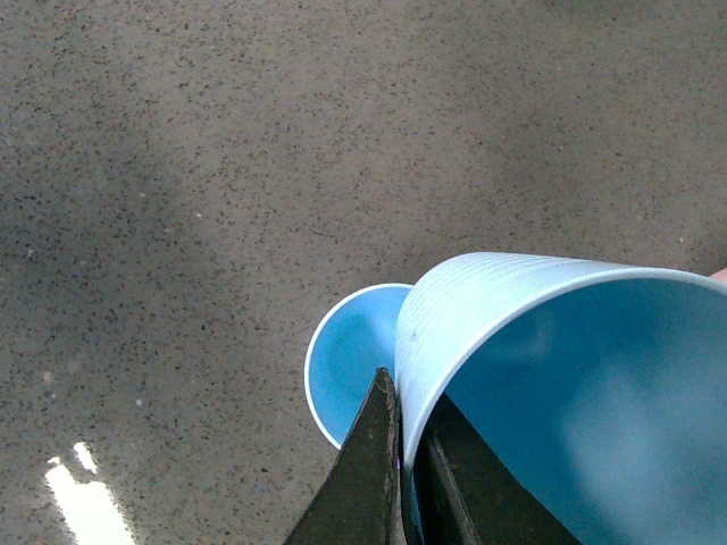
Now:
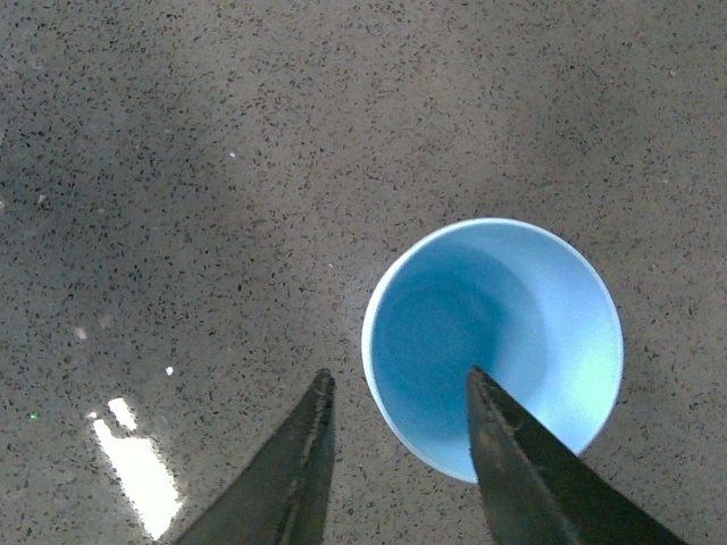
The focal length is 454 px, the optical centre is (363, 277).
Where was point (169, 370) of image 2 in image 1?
[139, 401]
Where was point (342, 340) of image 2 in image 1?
[292, 371]
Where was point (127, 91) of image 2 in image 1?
[109, 162]
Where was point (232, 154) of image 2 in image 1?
[198, 215]
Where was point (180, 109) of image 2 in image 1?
[154, 177]
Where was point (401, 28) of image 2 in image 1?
[340, 112]
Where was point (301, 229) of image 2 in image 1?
[257, 277]
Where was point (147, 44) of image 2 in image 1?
[127, 124]
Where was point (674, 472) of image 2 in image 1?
hidden
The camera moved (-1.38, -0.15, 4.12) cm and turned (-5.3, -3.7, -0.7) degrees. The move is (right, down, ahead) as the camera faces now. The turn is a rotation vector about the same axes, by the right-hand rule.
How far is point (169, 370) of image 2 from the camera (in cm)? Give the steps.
Same point in image 1: (139, 401)
Lens distortion: small
Without the rotation = (139, 401) rotated by (5.3, 3.7, 0.7) degrees = (177, 352)
Disparity in y = 352 - 370 = -18 px
Pixels from centre = 352 - 277 = 75 px
Depth = (focal length * move down - pixels from centre * move ahead) / disparity = (454 * (-0.15) - 75 * 4.12) / (-18) = (-68.1 - 309) / (-18) = -377.1 / (-18) = 21.0 cm
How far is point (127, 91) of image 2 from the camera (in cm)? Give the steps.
Same point in image 1: (109, 162)
Lens distortion: small
Without the rotation = (109, 162) rotated by (5.3, 3.7, 0.7) degrees = (141, 118)
Disparity in y = 118 - 91 = 27 px
Pixels from centre = 118 - 277 = -159 px
Depth = (focal length * move down - pixels from centre * move ahead) / disparity = (454 * (-0.15) - (-159) * 4.12) / 27 = (-68.1 - (-655.08)) / 27 = 586.98 / 27 = 21.7 cm
